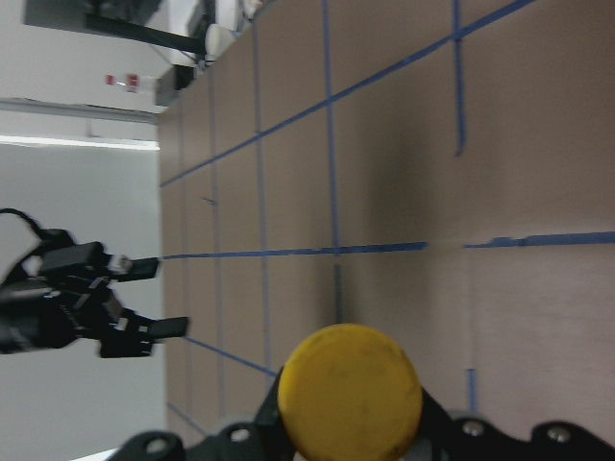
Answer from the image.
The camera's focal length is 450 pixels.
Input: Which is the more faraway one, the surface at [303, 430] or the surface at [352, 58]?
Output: The surface at [352, 58].
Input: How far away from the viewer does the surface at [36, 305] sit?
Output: 41.5 cm.
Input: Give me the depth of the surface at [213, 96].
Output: 108.4 cm.
